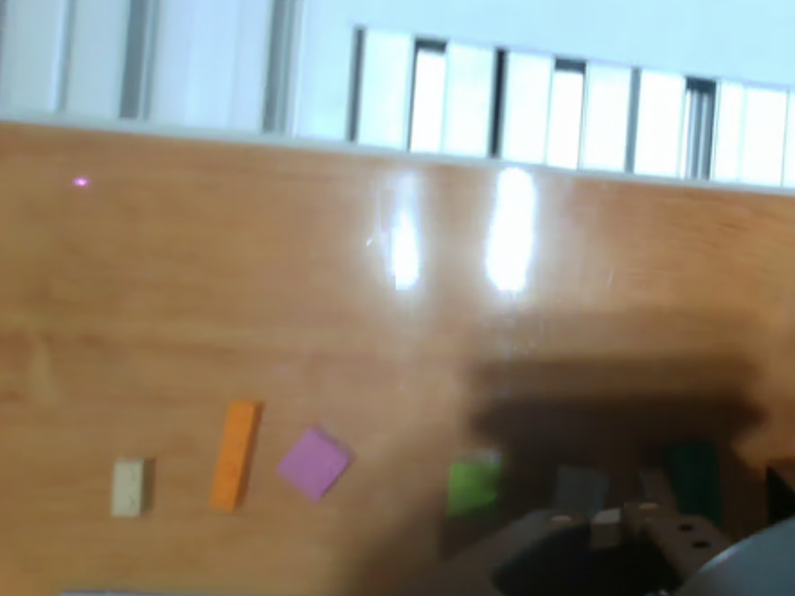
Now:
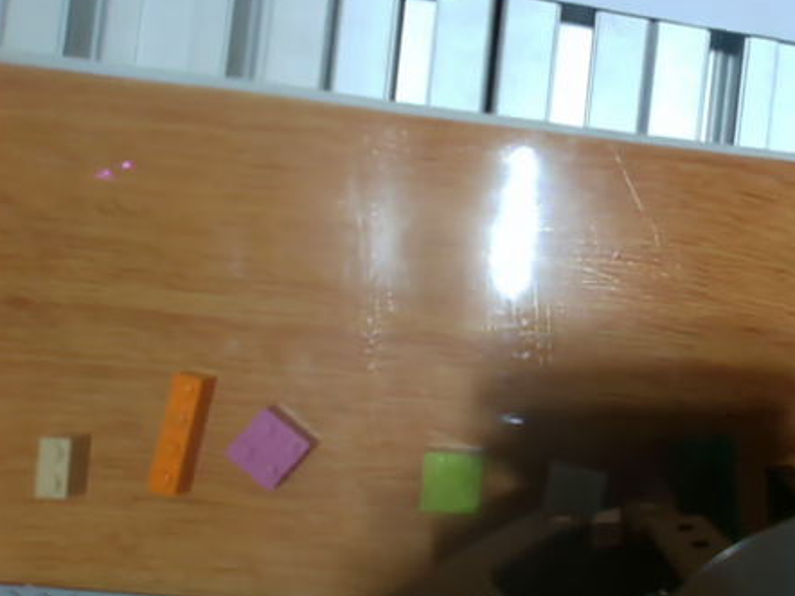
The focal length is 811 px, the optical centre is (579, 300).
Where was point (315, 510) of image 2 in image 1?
[355, 513]
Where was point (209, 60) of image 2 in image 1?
[247, 117]
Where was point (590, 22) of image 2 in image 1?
[581, 71]
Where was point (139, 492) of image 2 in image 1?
[201, 503]
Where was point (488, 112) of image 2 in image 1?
[494, 157]
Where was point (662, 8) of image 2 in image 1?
[644, 61]
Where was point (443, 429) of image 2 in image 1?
[462, 442]
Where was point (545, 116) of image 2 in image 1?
[544, 159]
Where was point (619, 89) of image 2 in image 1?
[608, 134]
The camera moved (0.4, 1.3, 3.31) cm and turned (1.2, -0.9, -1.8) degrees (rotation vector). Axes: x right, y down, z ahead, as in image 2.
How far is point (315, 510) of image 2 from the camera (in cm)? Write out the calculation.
Match in image 1: (355, 513)
Lens distortion: small
With the camera's turn undone = (355, 513) rotated by (-1.2, 0.9, 1.8) degrees = (361, 523)
Parallax in x = 361 - 315 = 46 px
Pixels from centre = 361 - 579 = -218 px
Depth = (focal length * move right - pixels from centre * move ahead) / parallax = (811 * 0.4 - (-218) * 3.31) / 46 = (324.4 - (-721.58)) / 46 = 1045.98 / 46 = 22.7 cm
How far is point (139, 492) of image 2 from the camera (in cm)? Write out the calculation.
Match in image 1: (201, 503)
Lens distortion: small
With the camera's turn undone = (201, 503) rotated by (-1.2, 0.9, 1.8) degrees = (208, 508)
Parallax in x = 208 - 139 = 69 px
Pixels from centre = 208 - 579 = -371 px
Depth = (focal length * move right - pixels from centre * move ahead) / parallax = (811 * 0.4 - (-371) * 3.31) / 69 = (324.4 - (-1228.01)) / 69 = 1552.41 / 69 = 22.5 cm
